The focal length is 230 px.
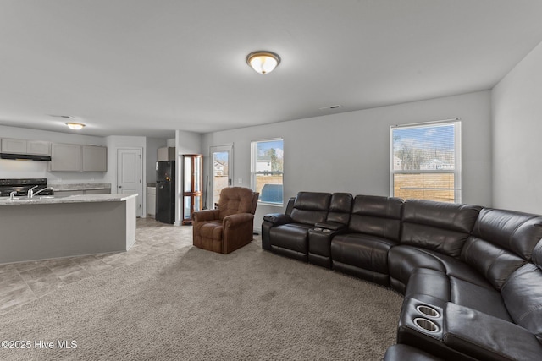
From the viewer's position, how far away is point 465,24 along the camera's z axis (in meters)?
1.74

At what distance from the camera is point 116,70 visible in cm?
249

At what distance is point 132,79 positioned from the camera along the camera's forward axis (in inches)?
108

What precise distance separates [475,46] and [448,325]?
2358 mm

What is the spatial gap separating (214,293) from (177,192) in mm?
3988

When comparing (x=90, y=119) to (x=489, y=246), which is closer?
(x=489, y=246)

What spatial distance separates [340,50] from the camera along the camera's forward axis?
210 cm

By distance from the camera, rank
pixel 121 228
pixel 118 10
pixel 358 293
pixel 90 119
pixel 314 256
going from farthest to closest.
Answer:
1. pixel 90 119
2. pixel 121 228
3. pixel 314 256
4. pixel 358 293
5. pixel 118 10

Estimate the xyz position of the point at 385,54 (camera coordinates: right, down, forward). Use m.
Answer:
(1.11, -1.22, 2.17)

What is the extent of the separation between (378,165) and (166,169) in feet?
17.0

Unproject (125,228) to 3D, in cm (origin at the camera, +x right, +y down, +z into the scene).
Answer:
(-248, 82, 384)

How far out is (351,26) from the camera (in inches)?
69.6

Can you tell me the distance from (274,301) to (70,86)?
3689 mm

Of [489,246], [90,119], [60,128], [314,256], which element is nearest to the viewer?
[489,246]

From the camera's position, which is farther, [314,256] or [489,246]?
[314,256]

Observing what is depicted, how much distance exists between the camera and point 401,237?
2.92 m

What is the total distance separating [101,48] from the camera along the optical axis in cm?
206

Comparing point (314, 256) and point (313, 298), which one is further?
point (314, 256)

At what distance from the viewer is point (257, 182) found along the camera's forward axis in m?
5.43

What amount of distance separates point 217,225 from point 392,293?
270 cm

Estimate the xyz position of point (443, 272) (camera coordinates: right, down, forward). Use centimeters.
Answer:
(154, 82, 201)

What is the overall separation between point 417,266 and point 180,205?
5339 millimetres

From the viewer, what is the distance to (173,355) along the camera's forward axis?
1606 mm
